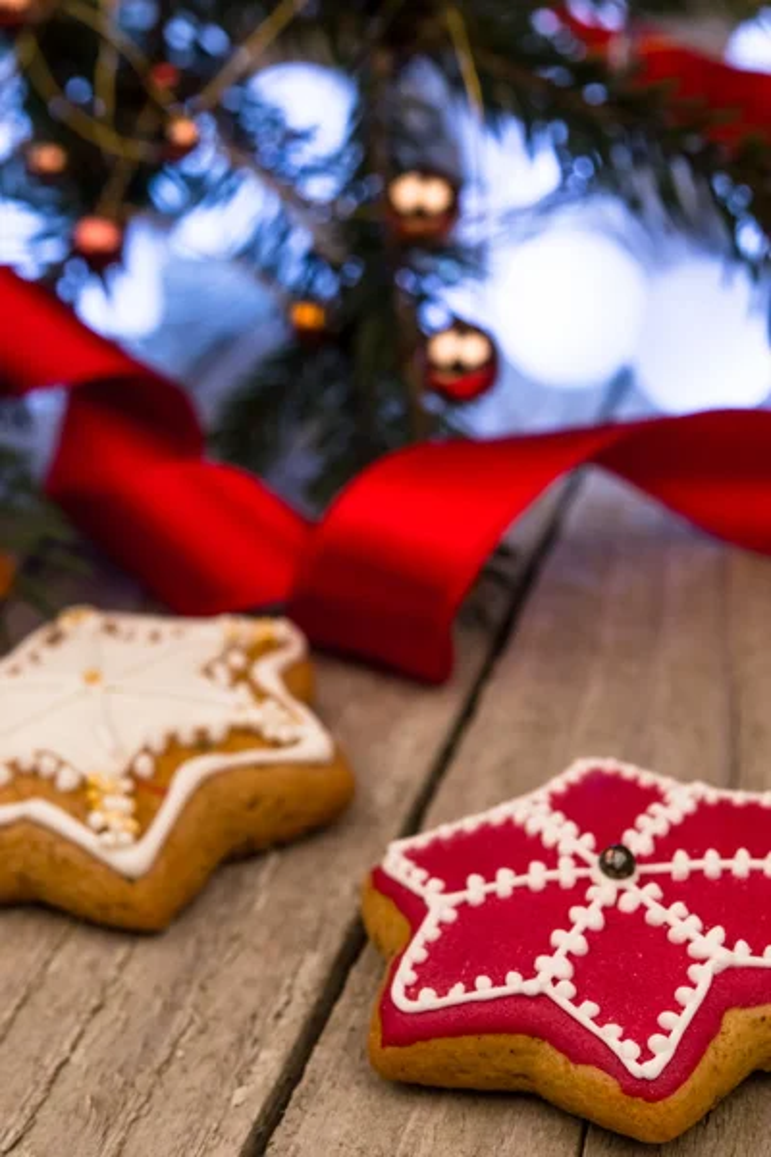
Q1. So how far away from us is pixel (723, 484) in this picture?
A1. Seen from the camera, pixel (723, 484) lies at a depth of 0.664 m.

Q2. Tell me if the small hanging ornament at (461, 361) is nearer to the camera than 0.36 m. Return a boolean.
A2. false

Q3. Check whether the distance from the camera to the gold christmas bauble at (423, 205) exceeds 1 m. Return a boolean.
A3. false

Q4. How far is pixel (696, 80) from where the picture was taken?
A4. Along the camera's viewing axis, pixel (696, 80) is 0.681 m out.

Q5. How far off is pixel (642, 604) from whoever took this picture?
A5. Pixel (642, 604) sits 0.660 m from the camera.

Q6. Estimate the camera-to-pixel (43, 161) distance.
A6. In camera coordinates, pixel (43, 161) has a depth of 0.680 m.

